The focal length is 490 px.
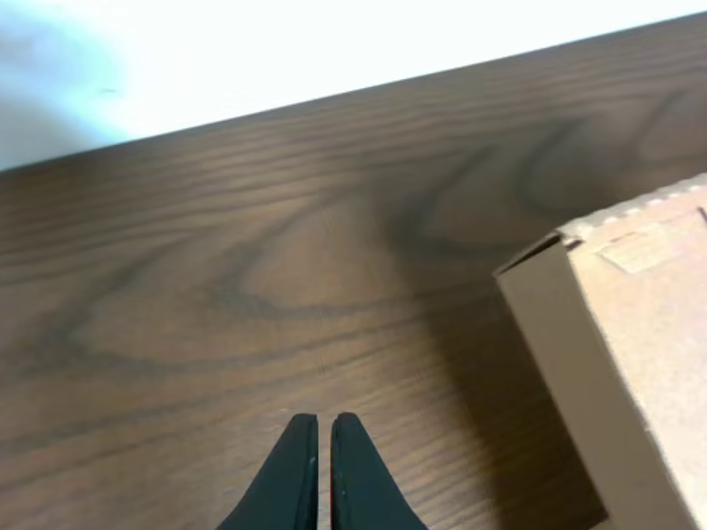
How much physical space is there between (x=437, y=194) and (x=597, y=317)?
0.583 feet

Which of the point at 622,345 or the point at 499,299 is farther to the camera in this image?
the point at 499,299

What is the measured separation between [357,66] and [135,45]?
139 mm

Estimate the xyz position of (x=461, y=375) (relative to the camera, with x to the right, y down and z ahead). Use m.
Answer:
(0.061, 0.063, 0.280)

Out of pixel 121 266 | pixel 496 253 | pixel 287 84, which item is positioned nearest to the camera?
pixel 121 266

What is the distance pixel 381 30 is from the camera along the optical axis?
289 millimetres

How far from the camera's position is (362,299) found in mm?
279

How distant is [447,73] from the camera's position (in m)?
0.357

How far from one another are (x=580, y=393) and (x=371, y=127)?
21.5 centimetres

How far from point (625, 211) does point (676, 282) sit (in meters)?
0.052

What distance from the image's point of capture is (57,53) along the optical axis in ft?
0.678

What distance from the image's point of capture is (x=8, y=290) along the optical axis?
22.9 centimetres

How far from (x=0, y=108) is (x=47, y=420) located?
0.488 ft

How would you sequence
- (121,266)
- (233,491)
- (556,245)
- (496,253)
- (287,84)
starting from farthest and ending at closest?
(496,253), (287,84), (121,266), (233,491), (556,245)

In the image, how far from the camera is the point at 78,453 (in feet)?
0.704

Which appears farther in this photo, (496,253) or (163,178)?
(496,253)

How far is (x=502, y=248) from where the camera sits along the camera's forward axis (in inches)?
12.50

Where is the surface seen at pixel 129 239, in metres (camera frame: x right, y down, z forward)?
(-0.121, -0.014, 0.254)

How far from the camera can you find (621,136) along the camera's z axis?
381 millimetres

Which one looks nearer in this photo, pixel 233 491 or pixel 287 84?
pixel 233 491

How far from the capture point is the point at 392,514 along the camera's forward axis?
0.058m

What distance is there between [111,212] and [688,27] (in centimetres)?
51.0

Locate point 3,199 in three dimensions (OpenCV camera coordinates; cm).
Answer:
(-18.5, -3.5, 24.4)
